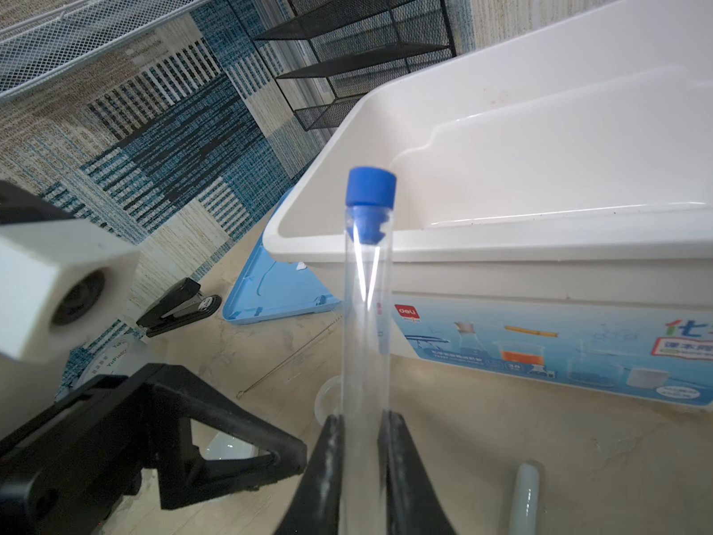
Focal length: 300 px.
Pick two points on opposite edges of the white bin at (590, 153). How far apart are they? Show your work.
Real size: about 25.7 cm
Opposite edges: (530, 33), (530, 377)
Size in the image = 377 - 33 = 344 px
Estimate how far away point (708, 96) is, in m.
0.23
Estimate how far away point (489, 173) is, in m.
0.33
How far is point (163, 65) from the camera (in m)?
0.56
